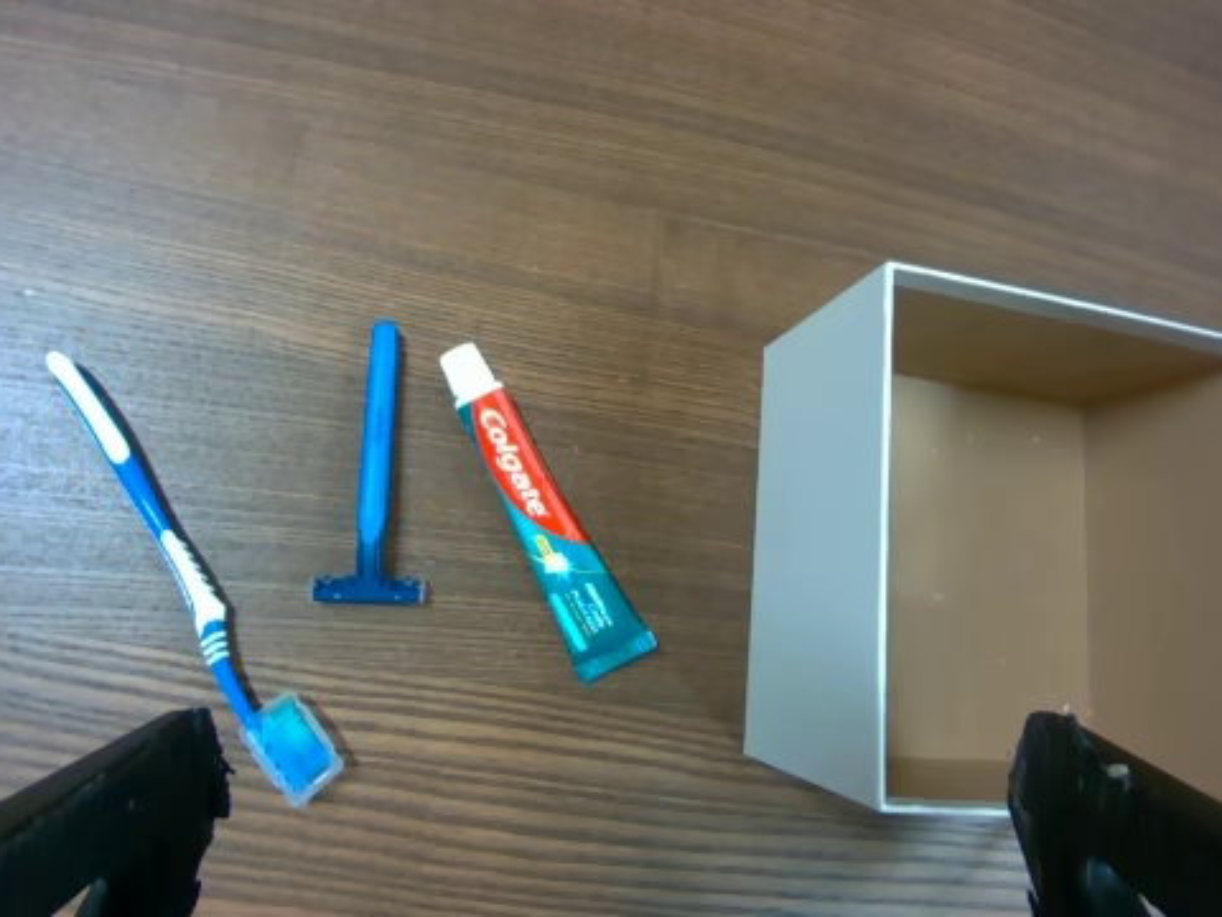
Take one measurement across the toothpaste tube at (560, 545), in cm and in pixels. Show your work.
Real size ~ 14.4 cm
Edge pixels: (461, 345), (620, 664)
Size in the image = sqrt((620 - 461)**2 + (664 - 345)**2) = 356 px
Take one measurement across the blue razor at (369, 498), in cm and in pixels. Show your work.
Real size ~ 10.1 cm
Edge pixels: (369, 350), (369, 602)
Size in the image = 602 - 350 = 252 px
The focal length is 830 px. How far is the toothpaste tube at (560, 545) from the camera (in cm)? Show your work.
Depth = focal length * real size / size in the image = 830 * 14.4 / 356 = 33.6 cm
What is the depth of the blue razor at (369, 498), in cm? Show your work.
Depth = focal length * real size / size in the image = 830 * 10.1 / 252 = 33.3 cm
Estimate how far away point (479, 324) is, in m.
0.36
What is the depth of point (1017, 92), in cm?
45.8
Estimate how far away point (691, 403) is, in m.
0.37
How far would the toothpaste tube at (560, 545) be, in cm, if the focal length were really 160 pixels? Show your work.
Depth = focal length * real size / size in the image = 160 * 14.4 / 356 = 6.5 cm
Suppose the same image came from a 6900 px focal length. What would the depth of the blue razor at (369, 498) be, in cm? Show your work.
Depth = focal length * real size / size in the image = 6900 * 10.1 / 252 = 276.5 cm
